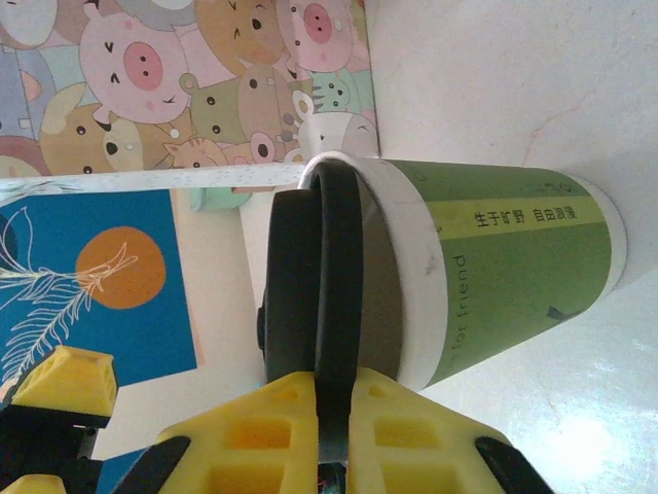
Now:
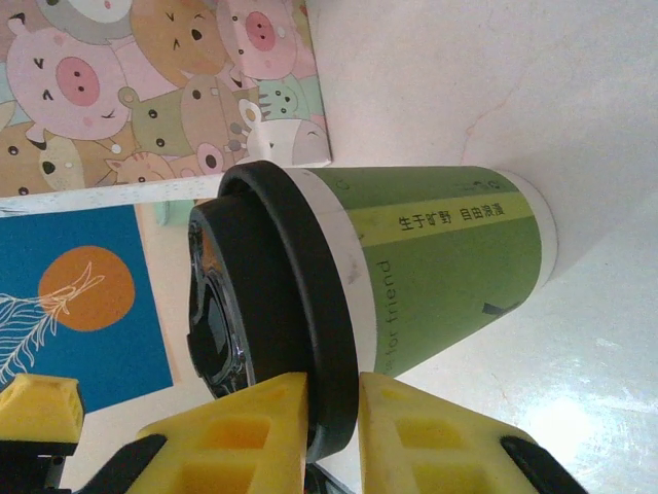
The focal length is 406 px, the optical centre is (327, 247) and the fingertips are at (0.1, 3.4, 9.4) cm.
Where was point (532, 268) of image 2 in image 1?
[600, 274]
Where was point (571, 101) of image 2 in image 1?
[654, 106]
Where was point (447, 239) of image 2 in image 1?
[521, 238]
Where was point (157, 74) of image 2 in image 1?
[217, 62]
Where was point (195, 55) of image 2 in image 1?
[254, 44]
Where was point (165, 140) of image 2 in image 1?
[220, 127]
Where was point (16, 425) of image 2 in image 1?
[56, 395]
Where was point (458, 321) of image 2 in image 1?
[522, 323]
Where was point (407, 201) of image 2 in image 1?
[483, 197]
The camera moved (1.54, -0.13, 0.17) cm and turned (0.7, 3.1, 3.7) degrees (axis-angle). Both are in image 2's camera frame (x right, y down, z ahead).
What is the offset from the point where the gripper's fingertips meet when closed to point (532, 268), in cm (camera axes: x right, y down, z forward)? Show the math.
Same point in image 1: (600, 274)
Lens distortion: small
With the camera's turn undone = (600, 274) rotated by (-0.7, -3.1, -3.7) degrees = (571, 262)
Shift in x = 571 − 532 = 39 px
Pixels from centre = 571 − 327 = 244 px
Depth = (focal length × move right − pixels from centre × move ahead) ÷ shift = (406 × 1.54 − 244 × 0.17) ÷ 39 = (625.24 − 41.48) ÷ 39 = 583.76 ÷ 39 = 15.0 cm
Right of the camera = (x − centre x) × depth ÷ focal length = (532 − 327) × 15.0 ÷ 406 = 7.6 cm
Down from the camera = (y − centre y) × depth ÷ focal length = (268 − 247) × 15.0 ÷ 406 = 0.8 cm
Offset = (right, down, depth) − fingertips = (7.6, 0.8, 15.0) − (0.1, 3.4, 9.4) = (7.5, -2.6, 5.6) cm
Between the fingers? no
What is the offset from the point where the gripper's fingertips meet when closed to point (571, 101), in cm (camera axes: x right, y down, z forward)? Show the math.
Same point in image 1: (654, 106)
Lens distortion: small
With the camera's turn undone = (654, 106) rotated by (-0.7, -3.1, -3.7) degrees = (609, 98)
Shift in x = 609 − 571 = 38 px
Pixels from centre = 609 − 327 = 282 px
Depth = (focal length × move right − pixels from centre × move ahead) ÷ shift = (406 × 1.54 − 282 × 0.17) ÷ 38 = (625.24 − 47.94) ÷ 38 = 577.3 ÷ 38 = 15.2 cm
Right of the camera ≈ 9.3 cm
Down from the camera ≈ -5.5 cm
Offset = (right, down, depth) − fingertips = (9.3, -5.5, 15.2) − (0.1, 3.4, 9.4) = (9.2, -8.9, 5.8) cm
Between the fingers? no
